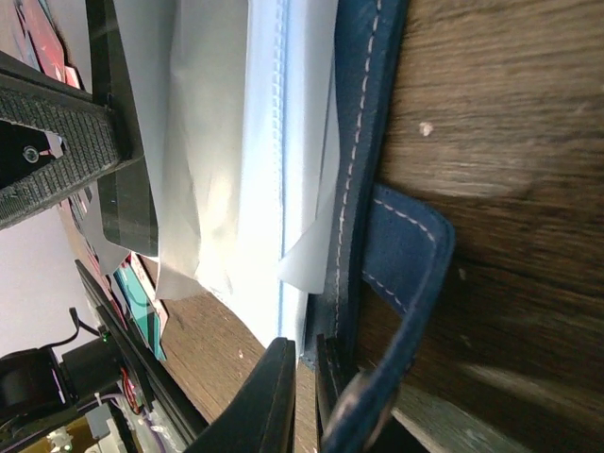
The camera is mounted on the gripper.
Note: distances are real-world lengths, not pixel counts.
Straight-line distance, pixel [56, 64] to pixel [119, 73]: 19.1 cm.
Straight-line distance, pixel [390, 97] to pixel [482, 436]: 6.6 cm.
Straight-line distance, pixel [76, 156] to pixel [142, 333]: 26.9 cm.
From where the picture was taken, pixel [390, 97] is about 6.2 cm away.
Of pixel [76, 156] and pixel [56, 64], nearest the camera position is pixel [76, 156].
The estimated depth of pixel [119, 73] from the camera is 10.3 cm.
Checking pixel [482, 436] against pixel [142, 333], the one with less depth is pixel [482, 436].
